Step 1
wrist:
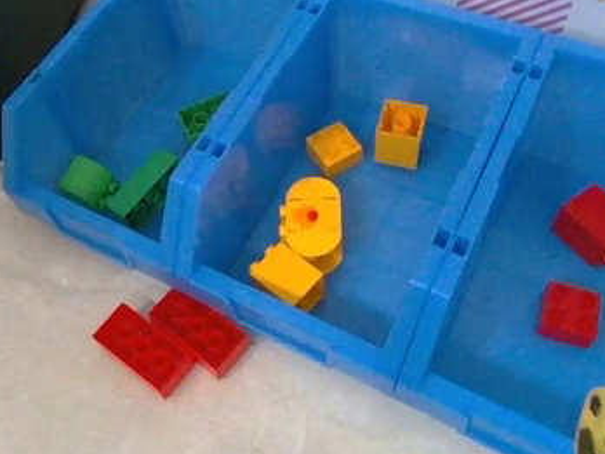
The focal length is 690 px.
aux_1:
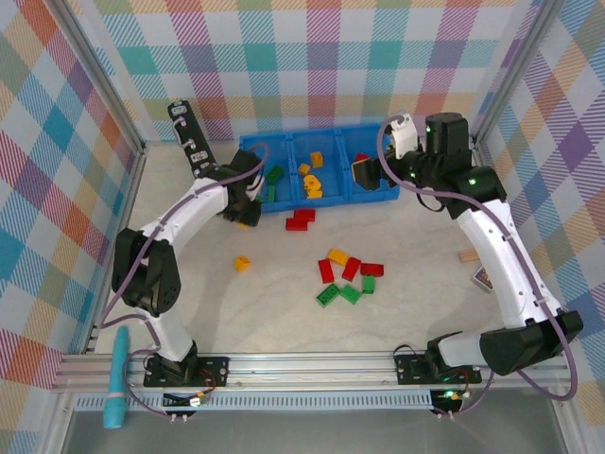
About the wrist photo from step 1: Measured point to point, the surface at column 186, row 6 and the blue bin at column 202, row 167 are 8.7 inches apart.
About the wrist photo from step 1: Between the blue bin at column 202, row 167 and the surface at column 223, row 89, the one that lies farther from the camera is the surface at column 223, row 89.
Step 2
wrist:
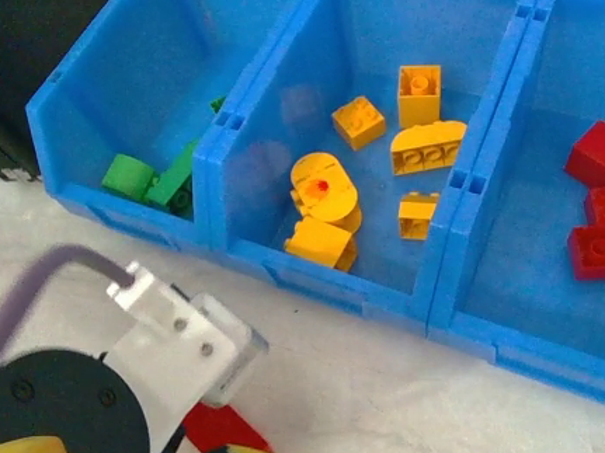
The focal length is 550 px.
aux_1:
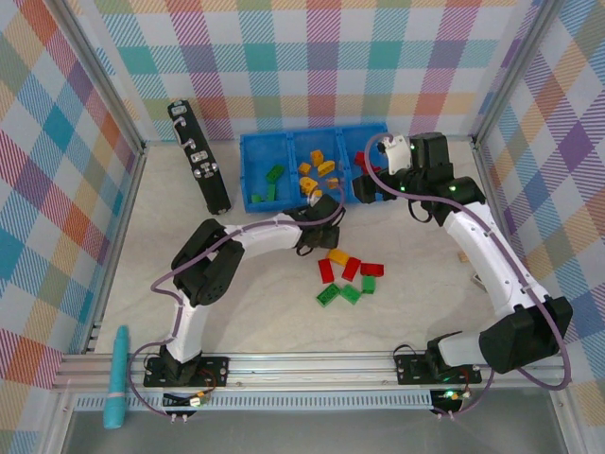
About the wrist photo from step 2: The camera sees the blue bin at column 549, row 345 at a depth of 11.7 inches.
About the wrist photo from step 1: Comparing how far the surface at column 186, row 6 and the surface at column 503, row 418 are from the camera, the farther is the surface at column 186, row 6.
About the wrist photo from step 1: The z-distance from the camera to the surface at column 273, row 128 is 18.5 inches.
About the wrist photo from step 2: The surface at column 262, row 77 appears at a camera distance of 14.4 inches.
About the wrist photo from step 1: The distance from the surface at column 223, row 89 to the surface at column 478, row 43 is 8.6 inches.
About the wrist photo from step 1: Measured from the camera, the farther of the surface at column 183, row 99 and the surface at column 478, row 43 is the surface at column 183, row 99.
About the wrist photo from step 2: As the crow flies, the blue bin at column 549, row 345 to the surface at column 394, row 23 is 10.6 inches.
